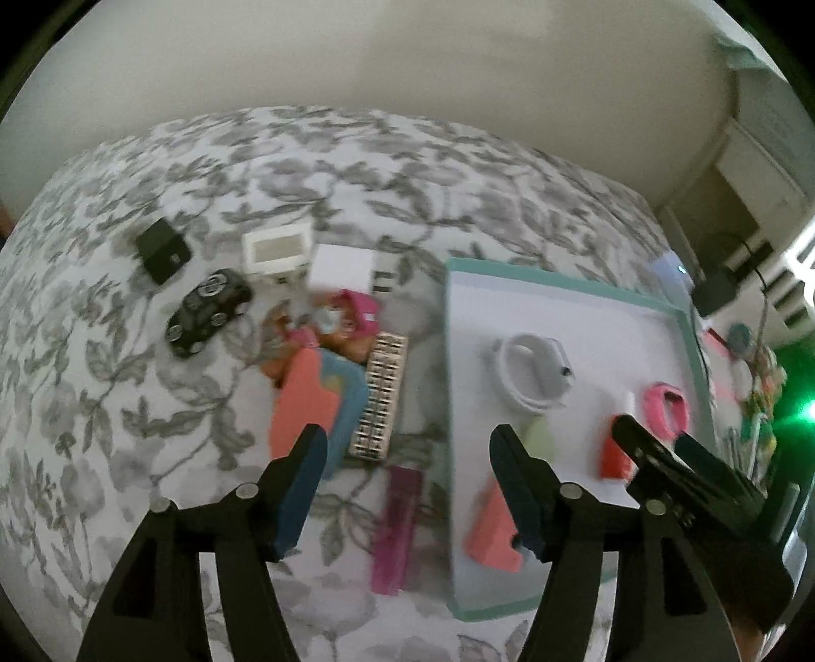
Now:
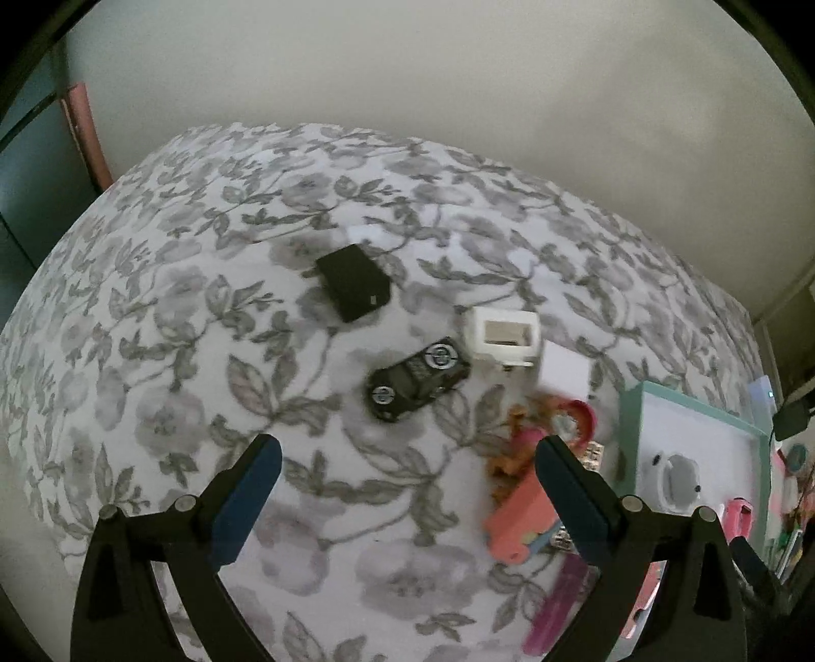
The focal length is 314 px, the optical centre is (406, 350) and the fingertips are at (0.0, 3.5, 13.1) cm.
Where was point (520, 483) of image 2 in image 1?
[284, 384]
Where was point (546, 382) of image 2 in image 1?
[316, 282]
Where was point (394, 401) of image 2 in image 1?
[182, 335]
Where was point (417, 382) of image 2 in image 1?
[193, 312]
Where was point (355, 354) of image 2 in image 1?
[165, 308]
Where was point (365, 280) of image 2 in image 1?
[165, 244]
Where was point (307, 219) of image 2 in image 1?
[141, 210]
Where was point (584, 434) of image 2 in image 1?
[355, 323]
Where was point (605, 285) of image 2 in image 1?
[418, 182]
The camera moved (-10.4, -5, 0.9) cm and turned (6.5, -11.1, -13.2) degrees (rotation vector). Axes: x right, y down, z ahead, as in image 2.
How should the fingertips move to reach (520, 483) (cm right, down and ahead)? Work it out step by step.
In image 1: (284, 384)
Lens distortion: too large to triangulate
Depth by eye ~ 16.2 cm
Right of the camera ~ 6.7 cm
Down from the camera ~ 7.7 cm
Offset = (right, down, depth) - fingertips = (6.7, 7.7, 16.2) - (0.0, 3.5, 13.1) = (6.7, 4.2, 3.1) cm
Between the fingers? no
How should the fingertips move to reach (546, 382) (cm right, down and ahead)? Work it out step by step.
In image 1: (316, 282)
Lens distortion: too large to triangulate
Depth by eye ~ 19.4 cm
Right of the camera ~ 9.4 cm
Down from the camera ~ 2.2 cm
Offset = (right, down, depth) - fingertips = (9.4, 2.2, 19.4) - (0.0, 3.5, 13.1) = (9.4, -1.3, 6.3) cm
Between the fingers? no
